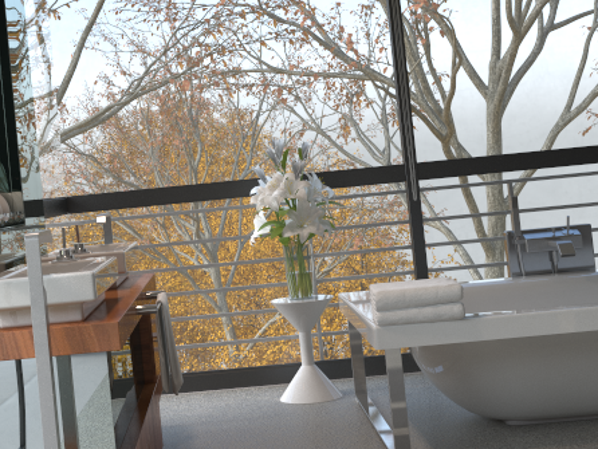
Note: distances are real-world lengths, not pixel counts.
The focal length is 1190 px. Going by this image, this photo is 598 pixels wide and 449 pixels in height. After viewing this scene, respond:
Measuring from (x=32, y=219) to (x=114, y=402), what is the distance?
1433 millimetres

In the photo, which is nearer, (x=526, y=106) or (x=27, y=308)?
(x=27, y=308)

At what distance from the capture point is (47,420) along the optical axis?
3.26 metres

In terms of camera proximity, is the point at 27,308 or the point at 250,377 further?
the point at 250,377

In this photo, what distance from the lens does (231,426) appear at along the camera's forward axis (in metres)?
5.31

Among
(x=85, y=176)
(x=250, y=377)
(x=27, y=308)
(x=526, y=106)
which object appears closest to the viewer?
(x=27, y=308)

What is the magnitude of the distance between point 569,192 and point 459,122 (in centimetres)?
82

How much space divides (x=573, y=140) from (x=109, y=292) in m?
4.37

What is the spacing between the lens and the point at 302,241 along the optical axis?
5.62 meters

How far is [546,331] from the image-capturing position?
14.5 feet

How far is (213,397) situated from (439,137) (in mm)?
12721

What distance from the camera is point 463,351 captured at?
15.4 feet

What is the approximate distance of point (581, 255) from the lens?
229 inches

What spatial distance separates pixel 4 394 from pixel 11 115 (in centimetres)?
147

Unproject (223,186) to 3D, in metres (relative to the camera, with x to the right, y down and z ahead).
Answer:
(-0.40, -0.20, 6.23)

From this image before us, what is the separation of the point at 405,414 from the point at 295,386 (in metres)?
1.44

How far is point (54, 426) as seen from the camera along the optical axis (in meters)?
3.26

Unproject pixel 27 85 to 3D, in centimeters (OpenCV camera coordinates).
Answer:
(-115, -59, 494)

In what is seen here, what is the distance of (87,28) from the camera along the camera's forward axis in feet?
60.5

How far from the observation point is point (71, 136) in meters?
18.7

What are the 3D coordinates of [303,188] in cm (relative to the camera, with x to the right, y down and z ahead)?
(2, -17, 563)

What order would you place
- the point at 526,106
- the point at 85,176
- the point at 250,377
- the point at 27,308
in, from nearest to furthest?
the point at 27,308
the point at 250,377
the point at 526,106
the point at 85,176
